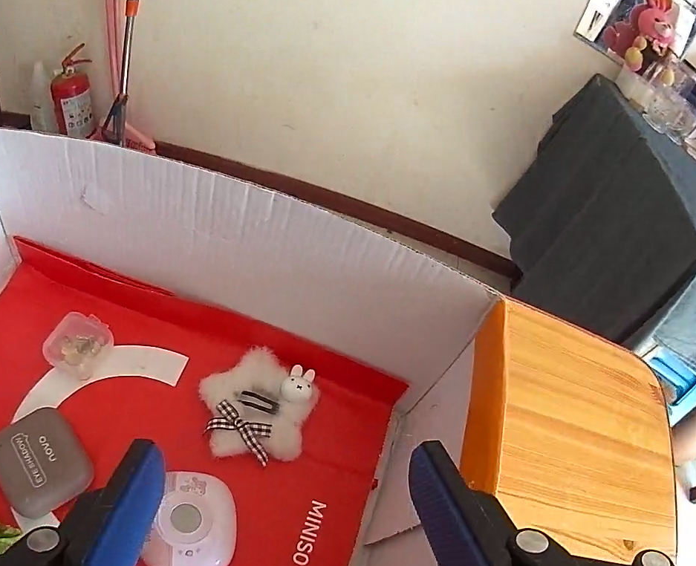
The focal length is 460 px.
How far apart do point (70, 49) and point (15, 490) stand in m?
1.442

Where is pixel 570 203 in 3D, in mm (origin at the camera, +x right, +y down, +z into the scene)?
(502, -185, 934)

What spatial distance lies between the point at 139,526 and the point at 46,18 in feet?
5.083

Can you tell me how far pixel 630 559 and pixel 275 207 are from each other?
0.325 metres

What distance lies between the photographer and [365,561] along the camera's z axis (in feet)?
0.622

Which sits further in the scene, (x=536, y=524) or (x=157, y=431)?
(x=536, y=524)

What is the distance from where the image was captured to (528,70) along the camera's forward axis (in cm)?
98.6

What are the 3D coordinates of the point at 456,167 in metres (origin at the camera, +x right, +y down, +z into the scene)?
(0.308, -0.325, 1.239)

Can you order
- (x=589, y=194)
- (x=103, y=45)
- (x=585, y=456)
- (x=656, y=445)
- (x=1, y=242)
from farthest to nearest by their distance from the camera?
(x=103, y=45) → (x=589, y=194) → (x=656, y=445) → (x=585, y=456) → (x=1, y=242)

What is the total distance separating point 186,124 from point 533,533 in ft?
4.596

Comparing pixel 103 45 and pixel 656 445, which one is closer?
pixel 656 445

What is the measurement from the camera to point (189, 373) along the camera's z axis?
231 millimetres

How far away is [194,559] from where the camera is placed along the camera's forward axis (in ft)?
0.508

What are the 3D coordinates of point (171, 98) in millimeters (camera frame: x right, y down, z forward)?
(-500, -558, 1205)

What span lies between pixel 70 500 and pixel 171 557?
0.061 metres

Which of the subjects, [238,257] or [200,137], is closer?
[238,257]

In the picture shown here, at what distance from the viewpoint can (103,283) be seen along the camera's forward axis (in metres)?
0.225

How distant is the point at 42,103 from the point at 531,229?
1.513m

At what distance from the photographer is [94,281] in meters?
0.225

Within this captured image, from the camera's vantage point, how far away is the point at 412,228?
4.620 ft

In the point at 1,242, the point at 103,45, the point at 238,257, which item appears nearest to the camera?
the point at 238,257

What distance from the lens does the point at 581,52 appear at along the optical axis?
908 mm

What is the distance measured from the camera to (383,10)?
955mm
